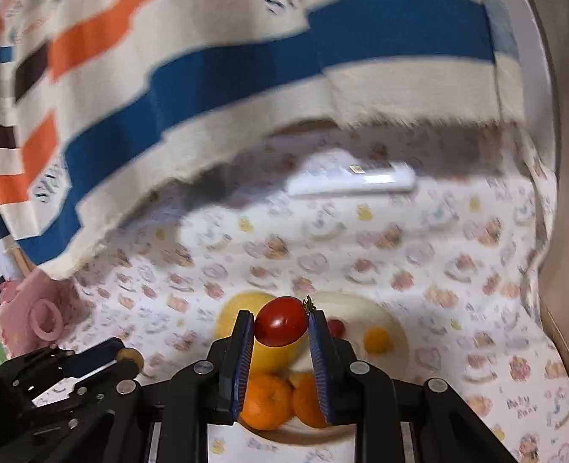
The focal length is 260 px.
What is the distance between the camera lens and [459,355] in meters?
0.217

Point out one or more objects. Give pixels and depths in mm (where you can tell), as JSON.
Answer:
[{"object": "small red tomato", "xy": [337, 326], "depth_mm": 263}, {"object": "apple", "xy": [234, 312]}, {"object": "oranges", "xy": [266, 406], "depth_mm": 172}, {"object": "red cherry tomato", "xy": [281, 321], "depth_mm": 119}]

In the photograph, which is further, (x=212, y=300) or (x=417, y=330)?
(x=212, y=300)

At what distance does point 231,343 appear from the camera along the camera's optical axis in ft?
0.307

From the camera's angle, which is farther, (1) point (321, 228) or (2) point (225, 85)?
(1) point (321, 228)

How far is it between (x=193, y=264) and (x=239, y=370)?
0.281m

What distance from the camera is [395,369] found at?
0.653 feet

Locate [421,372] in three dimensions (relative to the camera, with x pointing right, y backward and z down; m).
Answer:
(0.134, -0.199, 0.134)

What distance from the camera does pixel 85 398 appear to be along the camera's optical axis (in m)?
0.104

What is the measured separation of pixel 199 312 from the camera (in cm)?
36.7

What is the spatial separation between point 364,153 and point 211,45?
9.53 inches

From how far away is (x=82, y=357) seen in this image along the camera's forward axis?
0.451 feet

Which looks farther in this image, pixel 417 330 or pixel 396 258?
pixel 396 258

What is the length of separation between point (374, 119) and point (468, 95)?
8.3 cm

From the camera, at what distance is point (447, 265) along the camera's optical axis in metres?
0.274

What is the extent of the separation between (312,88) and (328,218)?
0.150 metres

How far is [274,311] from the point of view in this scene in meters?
0.122

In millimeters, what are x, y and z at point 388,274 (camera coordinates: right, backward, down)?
(130, -305, 52)
